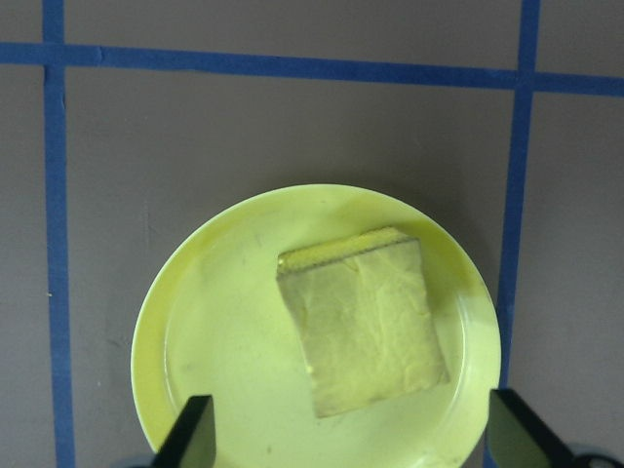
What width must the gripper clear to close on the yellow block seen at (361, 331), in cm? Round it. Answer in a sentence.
The breadth of the yellow block seen at (361, 331) is about 6 cm.
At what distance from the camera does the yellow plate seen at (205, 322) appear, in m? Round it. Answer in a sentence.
From the viewpoint of this photo, the yellow plate seen at (205, 322) is 0.23 m away.
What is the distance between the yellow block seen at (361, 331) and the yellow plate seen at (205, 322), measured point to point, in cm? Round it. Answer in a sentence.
distance from the yellow block seen at (361, 331) to the yellow plate seen at (205, 322) is roughly 8 cm
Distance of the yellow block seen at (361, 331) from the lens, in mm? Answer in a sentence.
Looking through the camera, the yellow block seen at (361, 331) is about 203 mm away.
